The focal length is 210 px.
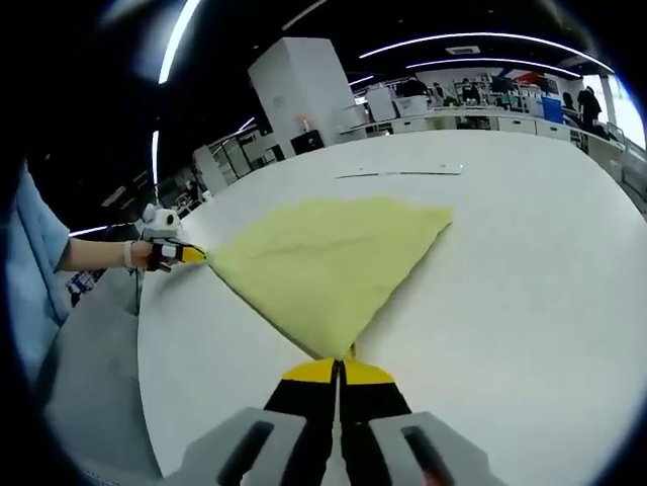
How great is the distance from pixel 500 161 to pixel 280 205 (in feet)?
1.664

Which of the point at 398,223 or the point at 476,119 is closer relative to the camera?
the point at 398,223

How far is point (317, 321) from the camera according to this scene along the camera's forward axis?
16.0 centimetres

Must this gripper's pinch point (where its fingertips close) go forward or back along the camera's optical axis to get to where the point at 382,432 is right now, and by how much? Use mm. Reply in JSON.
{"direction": "back", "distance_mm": 80}

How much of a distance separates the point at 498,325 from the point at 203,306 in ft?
1.065

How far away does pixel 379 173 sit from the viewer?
42.7 centimetres

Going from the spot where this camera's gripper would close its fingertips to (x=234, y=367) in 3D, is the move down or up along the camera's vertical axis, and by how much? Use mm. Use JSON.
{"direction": "down", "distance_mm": 40}

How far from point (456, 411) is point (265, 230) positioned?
362 mm

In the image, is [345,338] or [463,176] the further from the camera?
[463,176]

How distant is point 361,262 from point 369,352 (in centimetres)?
8.4

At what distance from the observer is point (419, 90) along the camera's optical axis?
8.232 ft

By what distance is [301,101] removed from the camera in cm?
216.4

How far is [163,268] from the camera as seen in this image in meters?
0.348

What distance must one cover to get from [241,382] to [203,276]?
0.815ft

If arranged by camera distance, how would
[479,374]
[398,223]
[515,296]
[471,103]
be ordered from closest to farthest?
1. [479,374]
2. [515,296]
3. [398,223]
4. [471,103]

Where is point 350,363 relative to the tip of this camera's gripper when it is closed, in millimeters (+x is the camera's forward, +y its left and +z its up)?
(-29, 3, 2)

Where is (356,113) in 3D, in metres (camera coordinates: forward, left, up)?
(1.982, -0.239, 1.614)

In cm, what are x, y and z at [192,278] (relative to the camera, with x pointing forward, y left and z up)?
(33.5, 26.8, -3.9)

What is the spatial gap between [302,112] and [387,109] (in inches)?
45.72

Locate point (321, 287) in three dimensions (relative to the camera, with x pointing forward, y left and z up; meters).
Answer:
(0.187, 0.011, -0.025)

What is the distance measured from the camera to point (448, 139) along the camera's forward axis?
553 millimetres

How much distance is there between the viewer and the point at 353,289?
6.66 inches

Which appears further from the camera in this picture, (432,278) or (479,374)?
(432,278)

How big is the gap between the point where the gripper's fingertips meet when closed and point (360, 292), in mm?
47

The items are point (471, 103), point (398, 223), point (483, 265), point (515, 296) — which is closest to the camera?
point (515, 296)

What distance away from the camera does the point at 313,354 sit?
0.466ft

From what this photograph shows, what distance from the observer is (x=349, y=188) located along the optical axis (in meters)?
0.407
